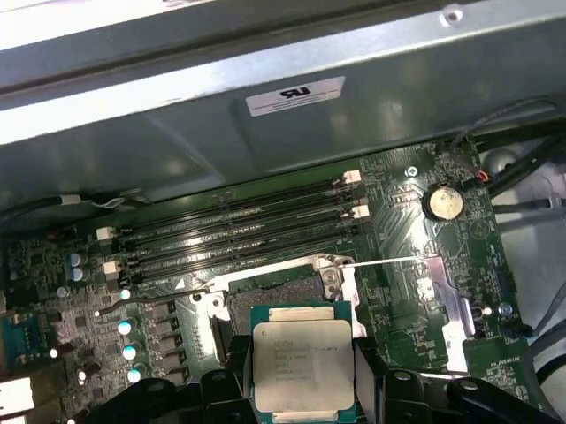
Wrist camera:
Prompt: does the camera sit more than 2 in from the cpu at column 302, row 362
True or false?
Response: True.

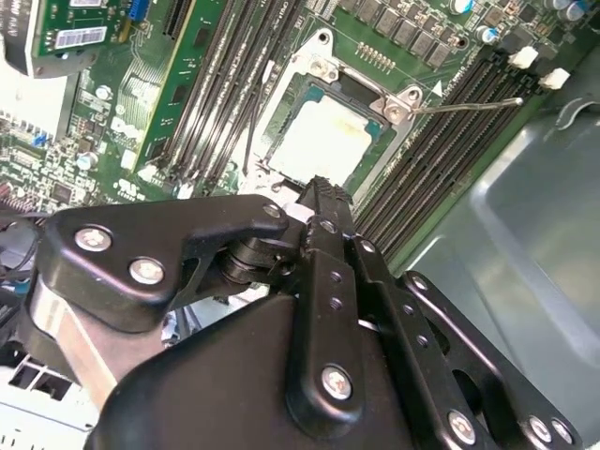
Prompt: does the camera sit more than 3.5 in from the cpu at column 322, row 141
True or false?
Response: True.

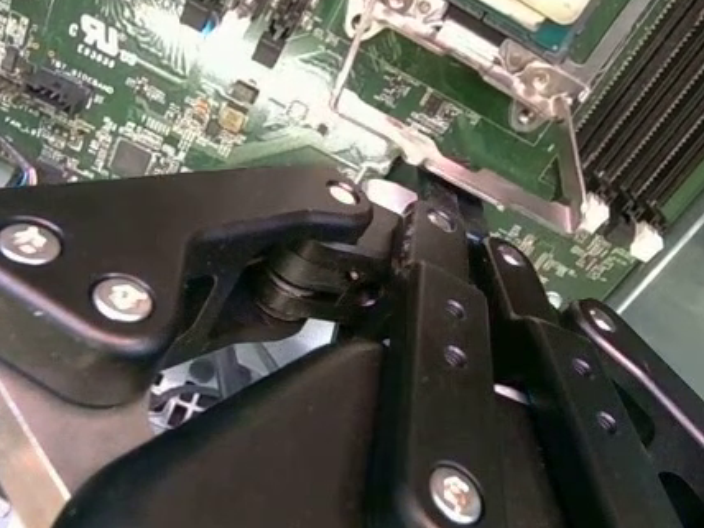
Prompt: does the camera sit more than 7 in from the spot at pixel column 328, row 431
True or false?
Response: False.

